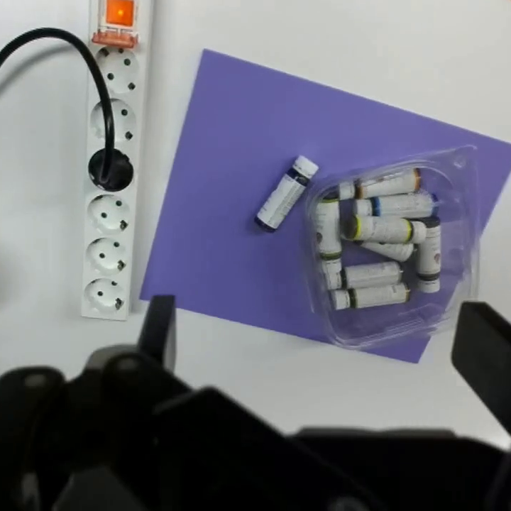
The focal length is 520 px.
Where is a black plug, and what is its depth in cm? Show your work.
Location: (115, 182)
Edge pixels: (94, 153), (127, 186)
Apparent span = sqrt((127 - 94)**2 + (186 - 153)**2) = 47 px
Actual span ~ 4.0 cm
Depth = focal length * actual span / apparent span = 520 * 4.0 / 47 = 44.3 cm
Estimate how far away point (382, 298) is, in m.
0.530
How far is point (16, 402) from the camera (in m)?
0.100
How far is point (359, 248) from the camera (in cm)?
52.7
